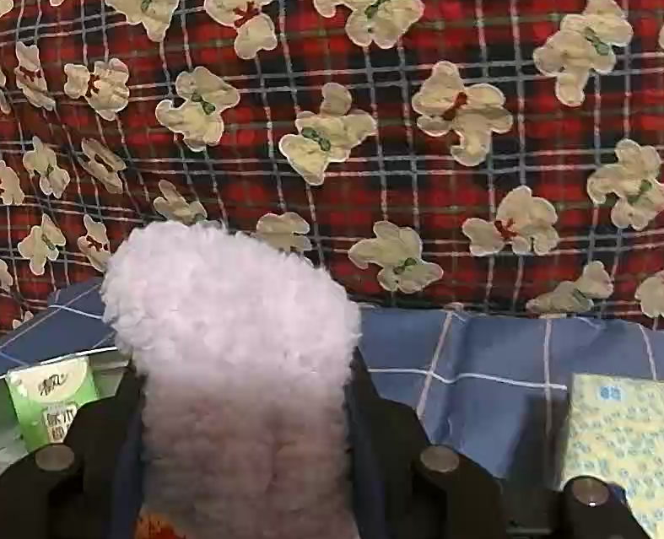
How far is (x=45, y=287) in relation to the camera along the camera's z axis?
0.587 m

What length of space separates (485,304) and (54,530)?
0.406 m

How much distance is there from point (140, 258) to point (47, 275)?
0.565 meters

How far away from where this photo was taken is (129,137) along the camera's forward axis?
428 mm

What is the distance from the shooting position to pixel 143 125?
41.7 cm

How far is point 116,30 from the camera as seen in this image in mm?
385

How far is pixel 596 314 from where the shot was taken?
409 mm

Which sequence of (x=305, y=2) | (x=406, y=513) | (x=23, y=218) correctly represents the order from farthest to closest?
(x=23, y=218)
(x=305, y=2)
(x=406, y=513)

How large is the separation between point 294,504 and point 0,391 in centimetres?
24.1

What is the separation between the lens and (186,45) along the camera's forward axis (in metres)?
0.376

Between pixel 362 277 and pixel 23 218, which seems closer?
pixel 362 277

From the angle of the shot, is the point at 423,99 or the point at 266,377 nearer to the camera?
the point at 266,377

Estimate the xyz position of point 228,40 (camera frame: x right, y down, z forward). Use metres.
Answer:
(-0.076, -0.175, 0.365)

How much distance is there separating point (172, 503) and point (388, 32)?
327mm

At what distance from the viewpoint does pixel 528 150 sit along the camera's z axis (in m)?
0.354

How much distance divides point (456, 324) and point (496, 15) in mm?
242

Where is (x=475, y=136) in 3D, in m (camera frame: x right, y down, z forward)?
(0.107, -0.094, 0.359)

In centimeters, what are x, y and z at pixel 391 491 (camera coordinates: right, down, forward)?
(1.0, 3.6, 7.8)

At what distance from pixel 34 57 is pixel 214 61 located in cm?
20.0

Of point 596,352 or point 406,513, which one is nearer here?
point 406,513

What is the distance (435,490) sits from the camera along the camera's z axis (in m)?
0.077

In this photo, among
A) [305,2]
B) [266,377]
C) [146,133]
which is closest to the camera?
[266,377]

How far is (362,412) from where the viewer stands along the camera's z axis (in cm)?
9.8
